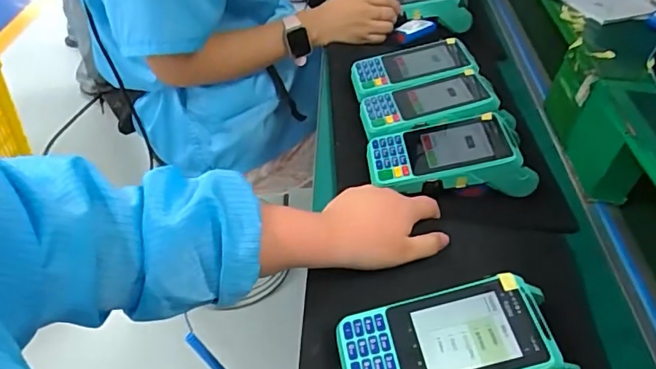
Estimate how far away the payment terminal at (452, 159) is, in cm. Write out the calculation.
Edges: (371, 181), (522, 153)
True size ≈ 16.1 cm
Apparent size = sqrt((522 - 371)^2 + (181 - 153)^2) = 154 px
Focal length ≈ 510 px
Depth = focal length * true size / apparent size = 510 * 16.1 / 154 = 53.3 cm
